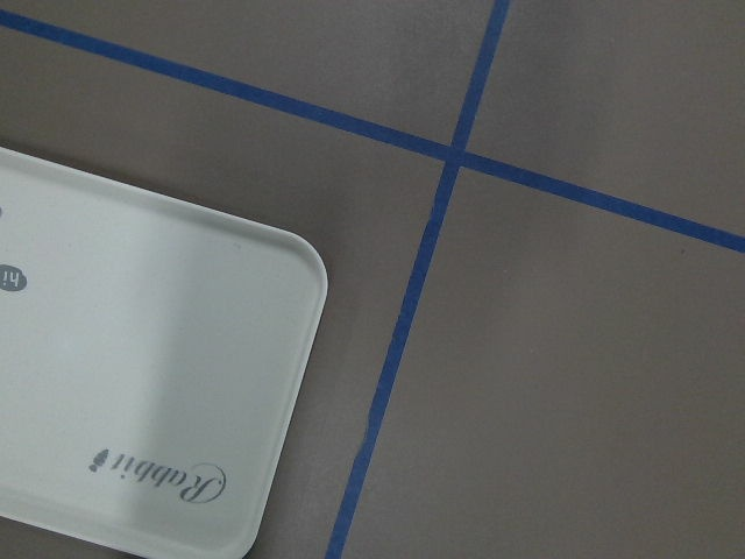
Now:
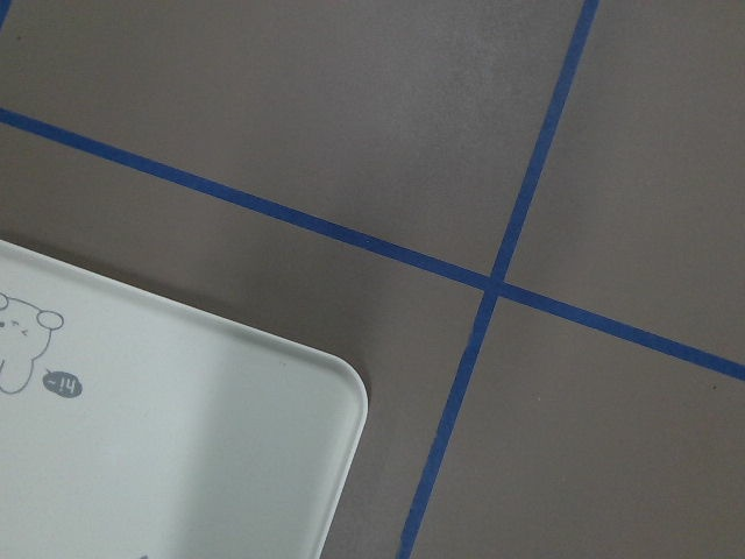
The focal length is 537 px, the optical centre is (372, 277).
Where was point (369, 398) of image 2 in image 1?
[330, 278]
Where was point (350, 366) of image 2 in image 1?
[307, 241]
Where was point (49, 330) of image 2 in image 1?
out of view
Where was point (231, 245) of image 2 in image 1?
[176, 123]
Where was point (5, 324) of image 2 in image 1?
out of view
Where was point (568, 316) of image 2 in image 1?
[533, 184]
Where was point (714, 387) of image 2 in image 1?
[682, 251]
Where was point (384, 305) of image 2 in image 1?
[341, 181]
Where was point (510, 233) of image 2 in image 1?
[470, 100]
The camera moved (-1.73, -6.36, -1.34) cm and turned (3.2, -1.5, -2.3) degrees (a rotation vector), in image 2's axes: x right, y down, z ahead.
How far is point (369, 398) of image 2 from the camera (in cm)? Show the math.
Match in image 1: (330, 278)
Lens distortion: small
Corrected for the turn = (330, 278) rotated by (-3.2, 1.5, 2.3) degrees = (343, 307)
Parallax in y = 307 - 398 = -91 px
Pixels from centre = 307 - 277 = 30 px
Depth = (focal length * move down - pixels from centre * move ahead) / parallax = (537 * (-6.36) - 30 * (-1.34)) / (-91) = (-3415.32 - (-40.2)) / (-91) = -3375.12 / (-91) = 37.1 cm
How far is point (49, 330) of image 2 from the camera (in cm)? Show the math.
Match in image 1: out of view, so can't triangulate
Estimated depth ≈ 37.2 cm
